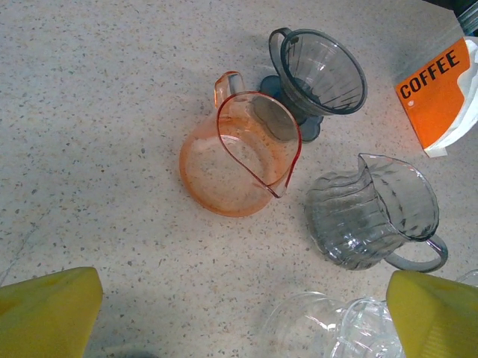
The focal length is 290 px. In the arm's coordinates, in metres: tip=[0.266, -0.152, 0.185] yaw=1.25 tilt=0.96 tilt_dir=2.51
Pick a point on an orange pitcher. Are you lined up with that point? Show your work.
Orange pitcher: pixel (244, 152)
Spot straight below the gripper: (160, 297)
Error right in the image ≈ 0.074 m
Error up in the image ≈ 0.151 m
Image right, in the arm's axes = (cos(yaw), sin(yaw)) = (cos(1.25), sin(1.25)) = (0.315, 0.949)
Image up, in the arm's axes = (-sin(yaw), cos(yaw)) = (-0.949, 0.315)
Move = error right * image right + error up * image up = 0.074 * (0.315, 0.949) + 0.151 * (-0.949, 0.315) = (-0.120, 0.118) m
Goal = tip + move = (0.266, -0.152) + (-0.120, 0.118) = (0.146, -0.034) m
Length of the move = sqrt((-0.120)^2 + 0.118^2) = 0.168 m
Lined up (within 0.02 m)? 0.168 >= 0.02, so no
